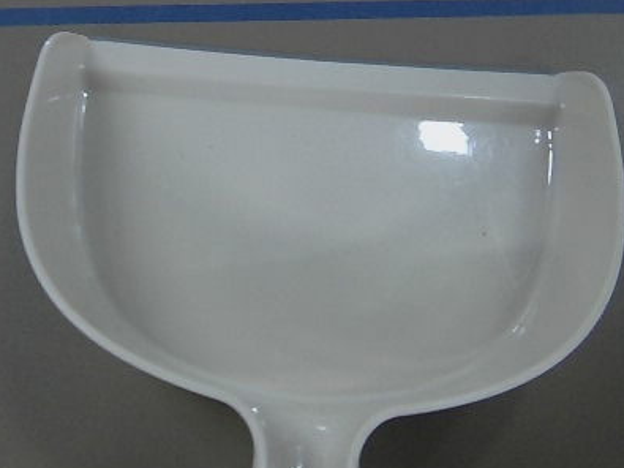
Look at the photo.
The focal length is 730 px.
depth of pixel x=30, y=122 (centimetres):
28.0
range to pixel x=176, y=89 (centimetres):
31.1
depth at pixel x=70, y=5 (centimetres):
33.9
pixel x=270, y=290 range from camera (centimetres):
29.0
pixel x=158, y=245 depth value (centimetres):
29.1
